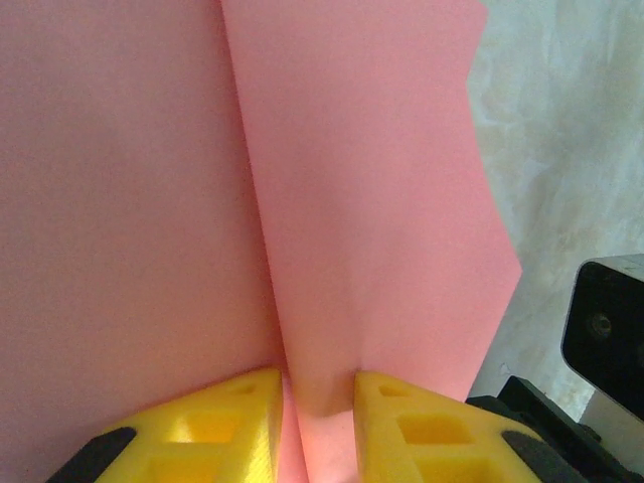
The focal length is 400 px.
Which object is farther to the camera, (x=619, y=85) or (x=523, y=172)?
(x=619, y=85)

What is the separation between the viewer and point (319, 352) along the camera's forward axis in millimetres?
97

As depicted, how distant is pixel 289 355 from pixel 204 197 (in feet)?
0.147

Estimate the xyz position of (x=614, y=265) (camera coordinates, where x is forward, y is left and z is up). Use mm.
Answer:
(129, -99, -7)

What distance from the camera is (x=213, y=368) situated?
8.3cm

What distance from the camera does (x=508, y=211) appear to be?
0.143 meters

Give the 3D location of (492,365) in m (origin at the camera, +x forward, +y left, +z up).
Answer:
(0.183, -0.083, -0.056)

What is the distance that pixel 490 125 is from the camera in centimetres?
11.8

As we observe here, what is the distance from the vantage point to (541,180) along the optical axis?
0.498ft

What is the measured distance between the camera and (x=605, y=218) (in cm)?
21.8

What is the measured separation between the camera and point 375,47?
0.272 feet

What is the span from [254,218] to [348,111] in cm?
3.0

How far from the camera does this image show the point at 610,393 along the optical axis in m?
0.130

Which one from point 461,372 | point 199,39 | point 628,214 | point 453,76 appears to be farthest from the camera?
point 628,214

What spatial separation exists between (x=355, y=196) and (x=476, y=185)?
0.174 ft

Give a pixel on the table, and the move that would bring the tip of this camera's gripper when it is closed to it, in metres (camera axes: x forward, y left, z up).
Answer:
(564,151), offset (0.062, -0.098, 0.071)

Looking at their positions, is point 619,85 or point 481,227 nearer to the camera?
point 481,227

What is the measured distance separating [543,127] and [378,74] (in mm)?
86
